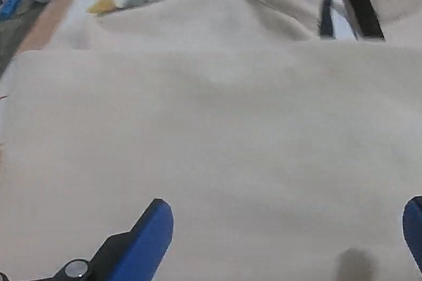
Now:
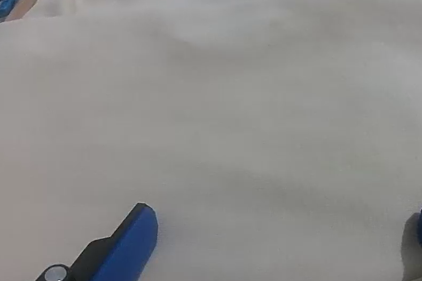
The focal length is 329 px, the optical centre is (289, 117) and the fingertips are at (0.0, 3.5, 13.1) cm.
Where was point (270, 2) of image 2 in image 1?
[283, 50]
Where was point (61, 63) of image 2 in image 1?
[92, 97]
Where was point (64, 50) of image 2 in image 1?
[94, 85]
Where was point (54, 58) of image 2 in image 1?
[85, 92]
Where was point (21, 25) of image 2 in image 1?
[49, 55]
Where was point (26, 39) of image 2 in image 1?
[55, 70]
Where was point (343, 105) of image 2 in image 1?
[346, 147]
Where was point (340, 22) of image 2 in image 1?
[345, 70]
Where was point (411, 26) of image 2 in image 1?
[407, 76]
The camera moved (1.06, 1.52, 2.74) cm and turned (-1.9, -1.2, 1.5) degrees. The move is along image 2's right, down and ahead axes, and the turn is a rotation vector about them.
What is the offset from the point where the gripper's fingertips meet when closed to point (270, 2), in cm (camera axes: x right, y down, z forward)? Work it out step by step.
In image 1: (283, 50)
Lens distortion: too large to triangulate
Depth ≈ 17.2 cm
Right of the camera ≈ -1.1 cm
Down from the camera ≈ -6.3 cm
From the fingertips = (right, down, depth) - fingertips = (-1.1, -6.3, 17.2) - (0.0, 3.5, 13.1) = (-1.1, -9.8, 4.1) cm
Is that point where the fingertips would close? no
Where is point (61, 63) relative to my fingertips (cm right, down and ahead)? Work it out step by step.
In image 1: (92, 97)
Lens distortion: too large to triangulate
Depth ≈ 14.7 cm
Right of the camera ≈ -12.5 cm
Down from the camera ≈ -3.0 cm
From the fingertips = (right, down, depth) - fingertips = (-12.5, -3.0, 14.7) - (0.0, 3.5, 13.1) = (-12.5, -6.5, 1.6) cm
Is that point where the fingertips would close? no
